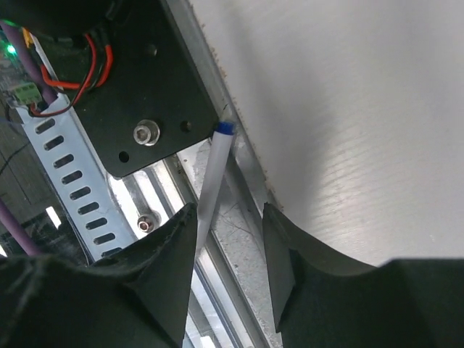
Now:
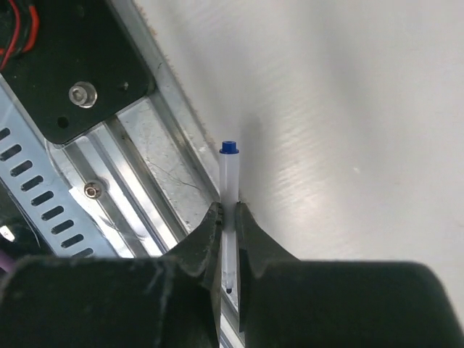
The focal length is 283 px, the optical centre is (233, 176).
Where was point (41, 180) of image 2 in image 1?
[97, 206]
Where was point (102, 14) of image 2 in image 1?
[173, 53]
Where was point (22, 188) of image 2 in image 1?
[79, 212]
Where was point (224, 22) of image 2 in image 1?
[298, 67]
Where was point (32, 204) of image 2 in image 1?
[87, 227]
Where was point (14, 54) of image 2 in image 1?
[88, 89]
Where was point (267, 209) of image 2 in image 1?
hidden
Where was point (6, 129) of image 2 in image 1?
[70, 155]
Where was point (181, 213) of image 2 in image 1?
[231, 256]
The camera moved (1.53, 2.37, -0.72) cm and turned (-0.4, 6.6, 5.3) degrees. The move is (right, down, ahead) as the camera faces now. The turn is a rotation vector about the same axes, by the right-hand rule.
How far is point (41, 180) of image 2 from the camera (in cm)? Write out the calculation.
Match in image 1: (97, 206)
Lens distortion: small
Without the rotation = (97, 206) rotated by (0.4, -6.6, -5.3) degrees = (58, 221)
Shift in y = 221 − 180 = 41 px
Pixels from centre = 221 − 176 = 45 px
Depth = (focal length × move down − pixels from centre × move ahead) ÷ shift = (283 × 2.37 − 45 × (-0.72)) ÷ 41 = (670.71 − (-32.4)) ÷ 41 = 703.11 ÷ 41 = 17.1 cm
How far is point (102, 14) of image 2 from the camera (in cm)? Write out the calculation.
Match in image 1: (173, 53)
Lens distortion: small
Without the rotation = (173, 53) rotated by (0.4, -6.6, -5.3) degrees = (126, 54)
Shift in y = 54 − 14 = 40 px
Pixels from centre = 54 − 176 = -122 px
Depth = (focal length × move down − pixels from centre × move ahead) ÷ shift = (283 × 2.37 − (-122) × (-0.72)) ÷ 40 = (670.71 − 87.84) ÷ 40 = 582.87 ÷ 40 = 14.6 cm
